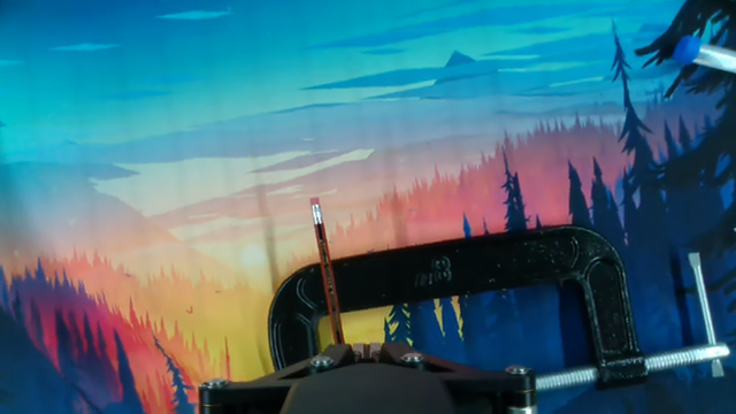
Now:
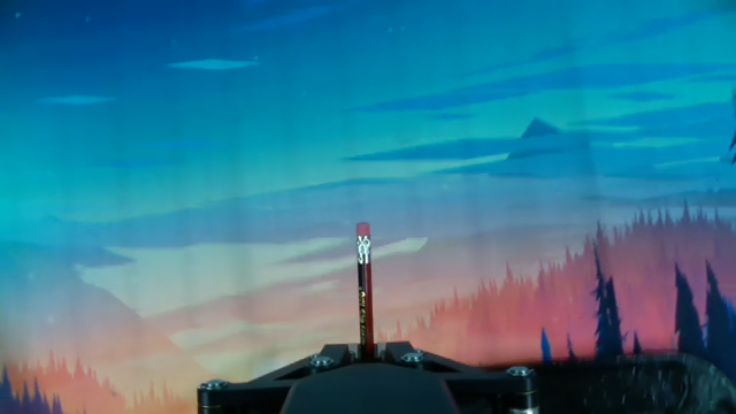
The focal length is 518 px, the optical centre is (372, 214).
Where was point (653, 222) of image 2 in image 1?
[551, 129]
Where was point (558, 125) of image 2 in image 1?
[474, 55]
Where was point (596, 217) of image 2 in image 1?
[503, 128]
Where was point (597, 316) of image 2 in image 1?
[506, 204]
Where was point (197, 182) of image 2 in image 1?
[186, 108]
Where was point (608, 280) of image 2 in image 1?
[514, 175]
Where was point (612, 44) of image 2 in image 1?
out of view
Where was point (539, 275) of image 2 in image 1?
[460, 174]
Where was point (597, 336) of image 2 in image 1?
[507, 219]
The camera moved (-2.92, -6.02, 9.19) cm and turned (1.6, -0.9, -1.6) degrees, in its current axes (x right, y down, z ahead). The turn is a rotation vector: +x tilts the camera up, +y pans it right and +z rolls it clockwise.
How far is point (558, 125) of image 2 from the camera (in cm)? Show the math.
In image 1: (474, 55)
Lens distortion: small
Without the rotation = (474, 55) rotated by (-1.6, 0.9, 1.6) degrees = (486, 73)
Shift in x = 486 - 558 = -72 px
Pixels from centre = 486 - 372 = 114 px
Depth = (focal length * move right - pixels from centre * move ahead) / shift = (518 * (-2.92) - 114 * 9.19) / (-72) = (-1512.56 - 1047.66) / (-72) = -2560.22 / (-72) = 35.6 cm
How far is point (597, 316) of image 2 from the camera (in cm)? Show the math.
In image 1: (506, 204)
Lens distortion: small
Without the rotation = (506, 204) rotated by (-1.6, 0.9, 1.6) degrees = (515, 222)
Shift in y = 222 - 316 = -94 px
Pixels from centre = 222 - 214 = 8 px
Depth = (focal length * move down - pixels from centre * move ahead) / shift = (518 * (-6.02) - 8 * 9.19) / (-94) = (-3118.36 - 73.52) / (-94) = -3191.88 / (-94) = 34.0 cm
